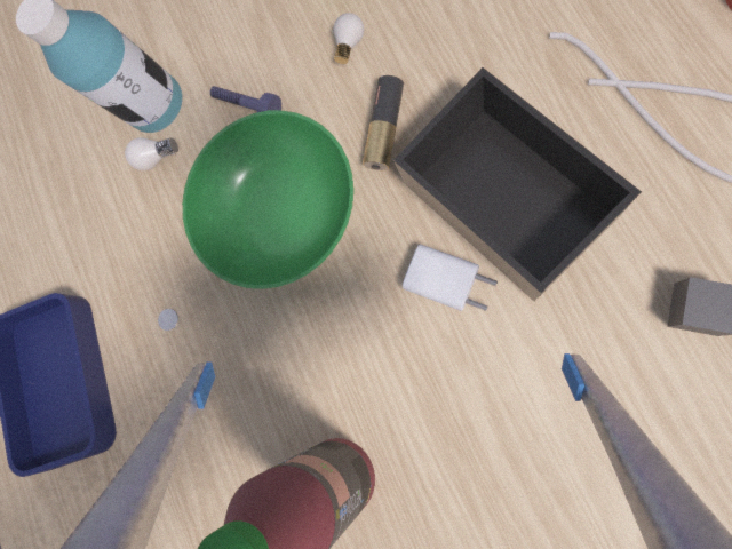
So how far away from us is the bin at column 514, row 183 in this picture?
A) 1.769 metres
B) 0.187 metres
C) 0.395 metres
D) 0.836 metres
C) 0.395 metres
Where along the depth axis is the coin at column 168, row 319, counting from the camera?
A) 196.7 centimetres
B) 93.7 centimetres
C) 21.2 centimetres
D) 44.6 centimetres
D) 44.6 centimetres
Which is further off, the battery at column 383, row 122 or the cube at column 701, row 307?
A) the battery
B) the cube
A) the battery
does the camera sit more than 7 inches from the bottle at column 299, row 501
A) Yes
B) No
A) Yes
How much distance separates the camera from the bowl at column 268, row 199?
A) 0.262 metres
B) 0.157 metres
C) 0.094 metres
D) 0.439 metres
D) 0.439 metres
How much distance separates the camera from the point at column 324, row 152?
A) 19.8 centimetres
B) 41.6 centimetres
B) 41.6 centimetres
